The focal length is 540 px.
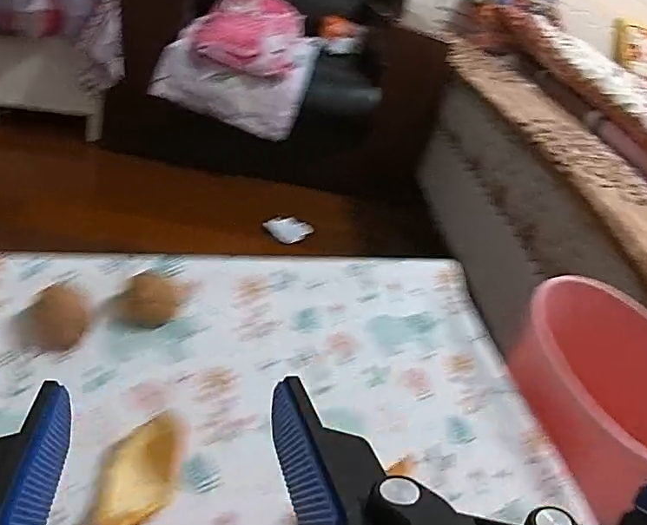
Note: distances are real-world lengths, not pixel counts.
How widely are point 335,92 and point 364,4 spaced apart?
0.491 metres

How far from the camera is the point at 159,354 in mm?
309

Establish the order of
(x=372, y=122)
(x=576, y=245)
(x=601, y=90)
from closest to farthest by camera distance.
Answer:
(x=576, y=245)
(x=601, y=90)
(x=372, y=122)

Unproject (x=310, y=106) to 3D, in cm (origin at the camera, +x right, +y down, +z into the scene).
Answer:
(-2.3, -41.4, 139.4)

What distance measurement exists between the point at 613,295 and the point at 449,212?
2.992 ft

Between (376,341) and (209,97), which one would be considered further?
(209,97)

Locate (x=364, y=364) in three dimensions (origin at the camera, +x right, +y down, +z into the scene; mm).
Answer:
(29, 68, 361)

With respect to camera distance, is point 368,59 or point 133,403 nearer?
point 133,403

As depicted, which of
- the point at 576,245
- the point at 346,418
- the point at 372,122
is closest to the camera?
the point at 346,418

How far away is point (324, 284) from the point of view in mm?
405

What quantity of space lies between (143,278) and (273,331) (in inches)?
3.74

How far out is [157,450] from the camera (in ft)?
0.792

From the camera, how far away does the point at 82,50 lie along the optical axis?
49.57 inches

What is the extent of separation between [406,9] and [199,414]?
1.896m

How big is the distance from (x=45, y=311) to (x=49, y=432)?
21.1 centimetres

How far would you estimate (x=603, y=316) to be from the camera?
49.4 cm

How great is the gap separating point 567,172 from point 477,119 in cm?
41.7

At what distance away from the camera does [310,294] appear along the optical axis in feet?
1.289

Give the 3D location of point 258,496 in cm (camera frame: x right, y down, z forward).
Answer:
(-2.8, 12.1, 25.7)

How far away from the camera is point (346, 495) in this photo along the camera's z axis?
81mm

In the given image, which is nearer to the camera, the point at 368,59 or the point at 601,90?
the point at 601,90

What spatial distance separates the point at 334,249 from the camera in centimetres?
136.5

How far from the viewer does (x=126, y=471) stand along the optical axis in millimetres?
233
